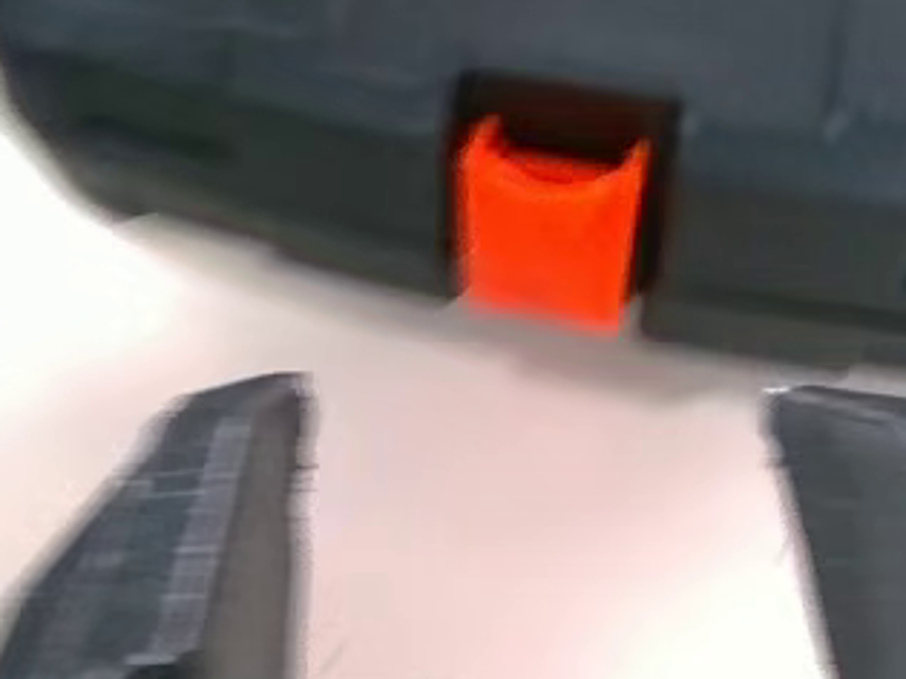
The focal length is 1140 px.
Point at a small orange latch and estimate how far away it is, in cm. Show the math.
Location: (547, 222)
Edges: (459, 210), (634, 241)
Span in the image = √((634 - 459)² + (241 - 210)²) = 178 px
Physical span ≈ 2.6 cm
Depth = focal length · physical span / span in the image = 1140 · 2.6 / 178 = 16.7 cm
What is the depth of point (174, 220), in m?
0.212
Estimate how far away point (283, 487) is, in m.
0.088
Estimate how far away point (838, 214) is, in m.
0.158
